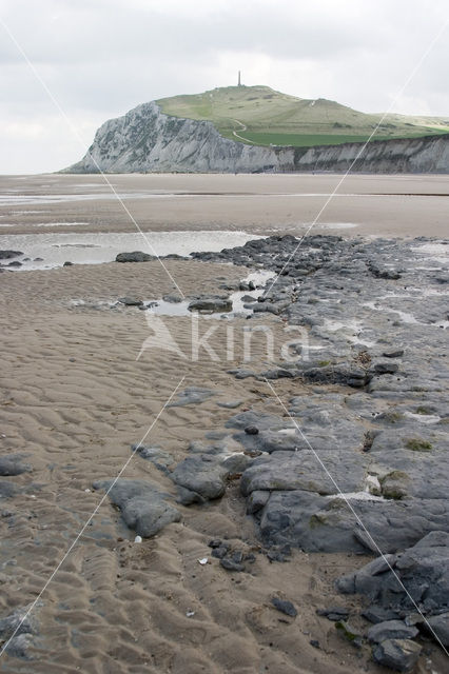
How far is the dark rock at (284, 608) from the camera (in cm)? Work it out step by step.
Edges: (271, 600), (297, 613)
True size ≈ 18.2 cm
Size in the image = √((297 − 271)² + (613 − 600)²) = 29 px
Focal length ≈ 570 px
Depth = focal length × true size ÷ size in the image = 570 × 18.2 ÷ 29 = 357.7 cm
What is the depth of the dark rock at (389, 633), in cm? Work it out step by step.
Edges: (366, 635), (417, 629)
True size ≈ 30.1 cm
Size in the image = √((417 − 366)² + (635 − 629)²) = 51 px
Depth = focal length × true size ÷ size in the image = 570 × 30.1 ÷ 51 = 336.4 cm
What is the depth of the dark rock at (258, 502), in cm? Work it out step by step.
Edges: (255, 490), (255, 514)
True size ≈ 20.0 cm
Size in the image = 514 − 490 = 24 px
Depth = focal length × true size ÷ size in the image = 570 × 20.0 ÷ 24 = 475.0 cm
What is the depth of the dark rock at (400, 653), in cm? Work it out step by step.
Edges: (372, 654), (420, 654)
True size ≈ 26.5 cm
Size in the image = 420 − 372 = 48 px
Depth = focal length × true size ÷ size in the image = 570 × 26.5 ÷ 48 = 314.7 cm
